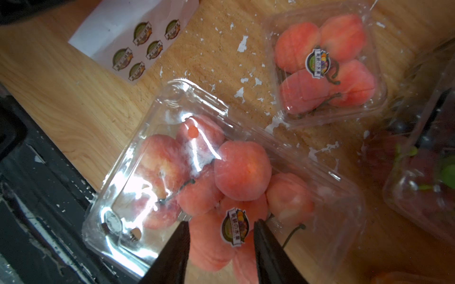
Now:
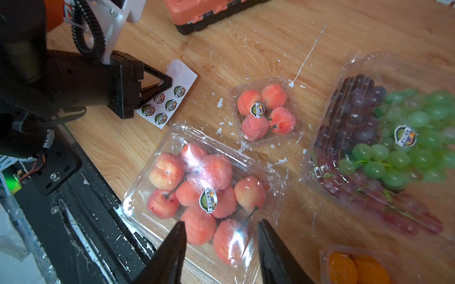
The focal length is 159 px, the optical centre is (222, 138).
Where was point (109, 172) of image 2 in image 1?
[71, 148]
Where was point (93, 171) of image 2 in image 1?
[47, 144]
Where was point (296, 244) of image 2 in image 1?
[335, 257]
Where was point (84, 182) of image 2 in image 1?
[37, 159]
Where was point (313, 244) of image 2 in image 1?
[358, 258]
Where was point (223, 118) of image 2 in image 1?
[247, 72]
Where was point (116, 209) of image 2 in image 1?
[91, 200]
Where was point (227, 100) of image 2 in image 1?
[255, 41]
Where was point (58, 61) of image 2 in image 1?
out of view
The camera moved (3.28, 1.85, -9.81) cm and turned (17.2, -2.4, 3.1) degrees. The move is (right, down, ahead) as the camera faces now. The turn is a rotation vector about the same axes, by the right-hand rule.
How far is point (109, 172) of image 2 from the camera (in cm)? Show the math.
Same point in image 1: (71, 148)
Lens distortion: small
Corrected for the turn = (71, 148) rotated by (-17.2, 2.4, -3.1) degrees = (75, 206)
Shift in x = 75 - 109 = -34 px
Pixels from centre = 75 - 222 = -147 px
Depth = (focal length * move right - pixels from centre * move ahead) / shift = (159 * 3.28 - (-147) * (-9.81)) / (-34) = (521.52 - 1442.07) / (-34) = -920.55 / (-34) = 27.1 cm
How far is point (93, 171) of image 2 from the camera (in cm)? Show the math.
Same point in image 1: (47, 144)
Lens distortion: small
Corrected for the turn = (47, 144) rotated by (-17.2, 2.4, -3.1) degrees = (52, 202)
Shift in x = 52 - 93 = -41 px
Pixels from centre = 52 - 222 = -170 px
Depth = (focal length * move right - pixels from centre * move ahead) / shift = (159 * 3.28 - (-170) * (-9.81)) / (-41) = (521.52 - 1667.7) / (-41) = -1146.18 / (-41) = 28.0 cm
